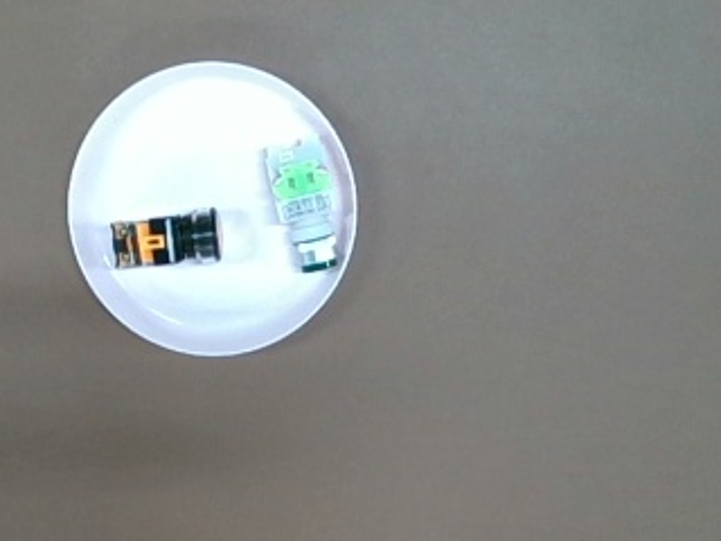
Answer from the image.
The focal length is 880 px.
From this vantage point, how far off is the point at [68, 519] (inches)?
23.2
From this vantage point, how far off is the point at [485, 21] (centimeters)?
57.1
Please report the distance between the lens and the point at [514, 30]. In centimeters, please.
57.3
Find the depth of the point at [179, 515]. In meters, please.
0.595
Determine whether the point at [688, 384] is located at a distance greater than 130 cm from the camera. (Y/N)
N.
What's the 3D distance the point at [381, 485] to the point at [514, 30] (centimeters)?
30.5
